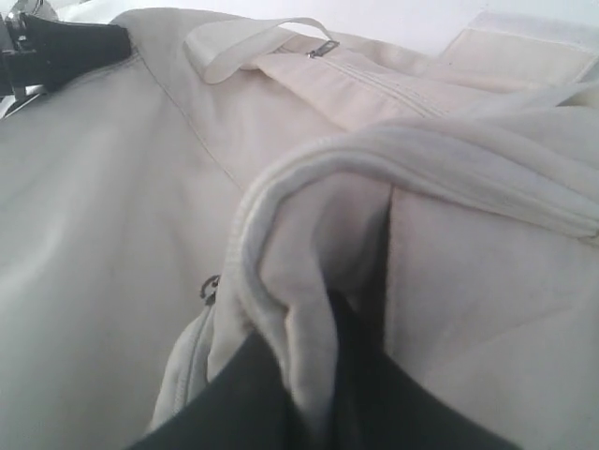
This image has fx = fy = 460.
Prompt: Say the depth of the spot at pixel [474, 24]. (in m)
Response: 0.379 metres

Prompt: Say the depth of the spot at pixel [197, 434]. (in m)
Response: 0.062 metres

Prompt: Say the depth of the spot at pixel [221, 400]. (in m)
Response: 0.072 metres

